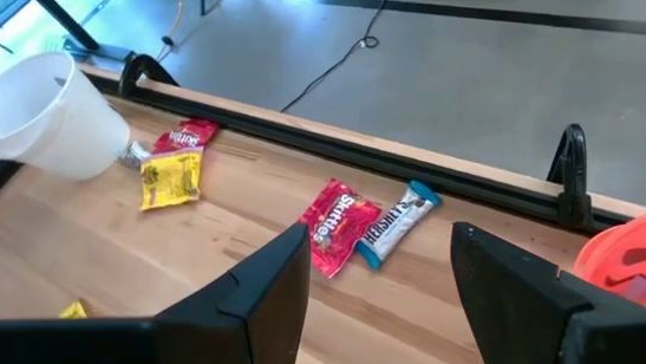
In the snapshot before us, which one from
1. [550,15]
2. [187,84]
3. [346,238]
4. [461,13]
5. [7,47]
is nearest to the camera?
[346,238]

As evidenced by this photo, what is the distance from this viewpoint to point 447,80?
1537mm

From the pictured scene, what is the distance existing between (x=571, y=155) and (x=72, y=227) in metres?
0.564

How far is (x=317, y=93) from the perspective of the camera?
1.730 meters

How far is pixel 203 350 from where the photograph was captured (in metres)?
0.046

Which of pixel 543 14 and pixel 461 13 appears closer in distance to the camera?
pixel 543 14

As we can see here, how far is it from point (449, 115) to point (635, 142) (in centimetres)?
61.8

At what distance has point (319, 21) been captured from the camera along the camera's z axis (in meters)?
1.991

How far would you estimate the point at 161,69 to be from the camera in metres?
0.624

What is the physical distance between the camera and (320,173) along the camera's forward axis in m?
0.428

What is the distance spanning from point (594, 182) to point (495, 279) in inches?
53.64

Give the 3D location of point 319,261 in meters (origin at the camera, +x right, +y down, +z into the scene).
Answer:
(-0.003, 0.076, 0.370)

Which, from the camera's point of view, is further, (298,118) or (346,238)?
(298,118)

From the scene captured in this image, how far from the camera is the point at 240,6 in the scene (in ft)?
7.497

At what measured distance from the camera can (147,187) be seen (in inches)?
19.22

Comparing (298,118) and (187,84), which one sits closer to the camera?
(298,118)

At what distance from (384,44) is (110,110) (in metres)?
1.460

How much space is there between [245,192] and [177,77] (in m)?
1.896

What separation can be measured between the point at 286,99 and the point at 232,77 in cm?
39.1

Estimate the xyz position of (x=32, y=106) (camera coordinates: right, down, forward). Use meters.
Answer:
(-0.395, -0.103, 0.544)

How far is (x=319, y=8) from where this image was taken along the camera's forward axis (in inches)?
80.47

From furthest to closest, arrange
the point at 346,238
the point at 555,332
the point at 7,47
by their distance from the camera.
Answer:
the point at 7,47, the point at 346,238, the point at 555,332

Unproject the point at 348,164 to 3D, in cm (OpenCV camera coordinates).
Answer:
(2.9, -1.9, 42.1)
